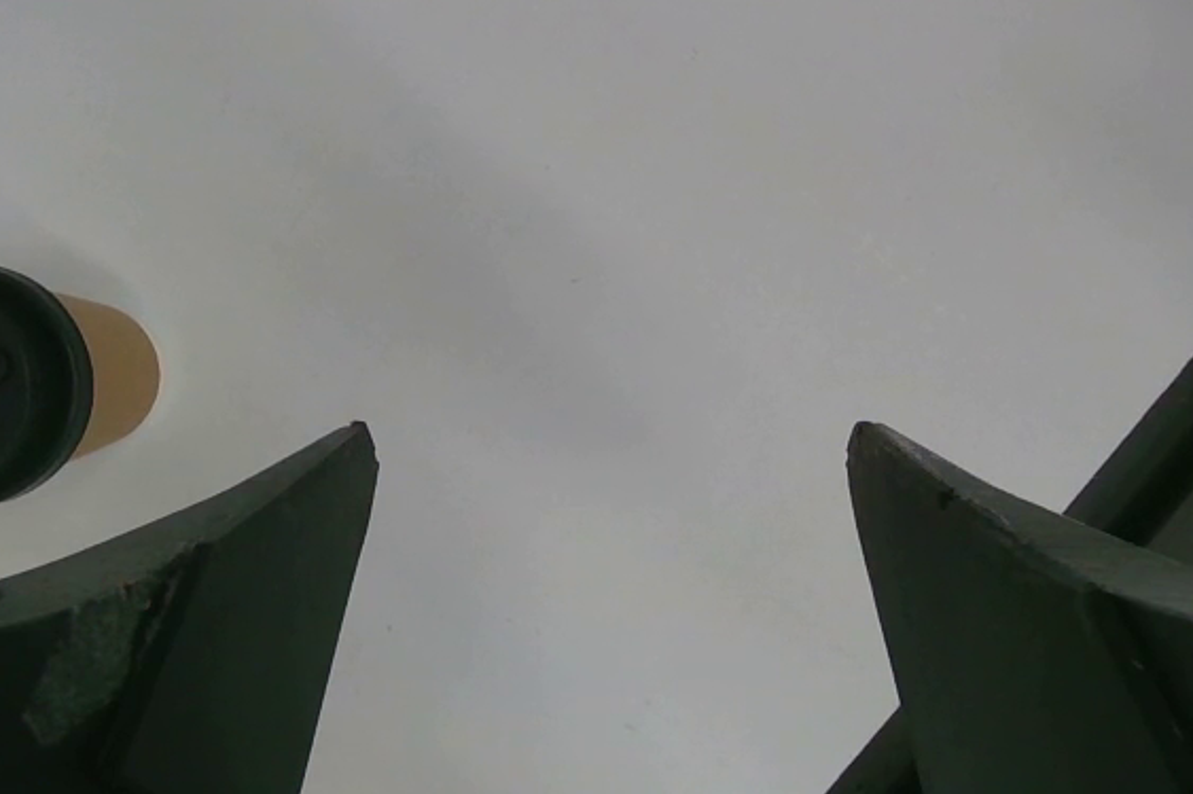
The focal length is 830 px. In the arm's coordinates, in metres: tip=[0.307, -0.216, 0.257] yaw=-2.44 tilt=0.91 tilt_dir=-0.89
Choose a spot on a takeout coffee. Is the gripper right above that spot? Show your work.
Takeout coffee: pixel (28, 386)
Spot straight below the gripper: (596, 398)
Offset right in the picture ≈ -0.199 m
Offset up in the picture ≈ 0.008 m
Picture right, in the arm's axes = (cos(yaw), sin(yaw)) = (cos(-2.44), sin(-2.44)) = (-0.764, -0.645)
Picture up, in the arm's axes = (-sin(yaw), cos(yaw)) = (0.645, -0.764)
Move = offset right × picture right + offset up × picture up = -0.199 × (-0.764, -0.645) + 0.008 × (0.645, -0.764) = (0.157, 0.122) m
Target = tip + move = (0.307, -0.216) + (0.157, 0.122) = (0.464, -0.094) m
Length of the move = √(0.157² + 0.122²) = 0.199 m
Lined up (within 0.02 m)? 0.199 ≥ 0.02, so no
